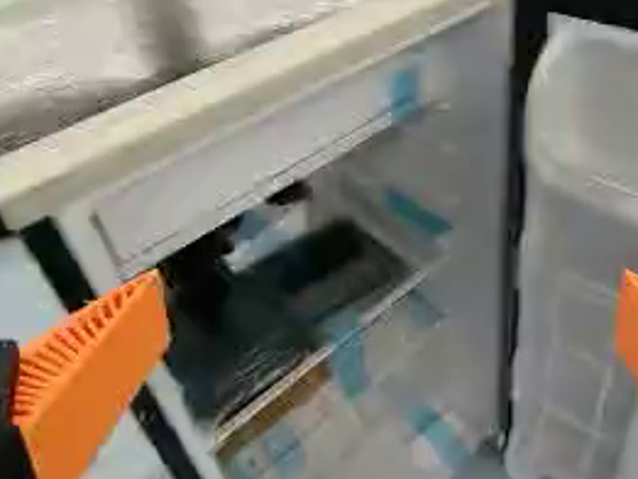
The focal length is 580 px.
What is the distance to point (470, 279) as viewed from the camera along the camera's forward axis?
80.4 centimetres

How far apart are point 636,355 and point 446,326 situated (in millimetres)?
717

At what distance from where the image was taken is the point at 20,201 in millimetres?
345

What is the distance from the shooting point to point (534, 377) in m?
0.726

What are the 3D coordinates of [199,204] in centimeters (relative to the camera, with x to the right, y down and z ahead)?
(-9.4, -3.0, 48.6)

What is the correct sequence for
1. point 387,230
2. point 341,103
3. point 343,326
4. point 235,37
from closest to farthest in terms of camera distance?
point 235,37, point 341,103, point 343,326, point 387,230

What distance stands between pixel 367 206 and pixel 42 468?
75.4 cm

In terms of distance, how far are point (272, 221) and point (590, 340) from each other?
1.488ft

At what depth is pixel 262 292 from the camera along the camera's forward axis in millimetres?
767

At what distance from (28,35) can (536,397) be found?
686mm

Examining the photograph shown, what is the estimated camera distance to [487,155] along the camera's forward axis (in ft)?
2.093

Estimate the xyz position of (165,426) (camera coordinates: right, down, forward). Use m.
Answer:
(-0.120, 0.147, 0.515)

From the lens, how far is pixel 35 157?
36.5 centimetres

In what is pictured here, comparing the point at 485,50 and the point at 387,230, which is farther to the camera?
the point at 387,230

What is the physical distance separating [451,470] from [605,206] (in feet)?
1.976

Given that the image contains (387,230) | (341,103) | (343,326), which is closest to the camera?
(341,103)

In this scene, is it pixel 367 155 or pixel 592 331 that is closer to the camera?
pixel 592 331

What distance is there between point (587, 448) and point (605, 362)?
177 mm

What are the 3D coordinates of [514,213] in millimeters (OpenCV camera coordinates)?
(227, -28, 655)

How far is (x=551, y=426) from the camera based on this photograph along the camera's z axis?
0.761m

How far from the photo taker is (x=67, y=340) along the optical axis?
15.6cm

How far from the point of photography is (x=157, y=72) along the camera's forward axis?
42.8cm

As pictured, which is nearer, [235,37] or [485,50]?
[235,37]
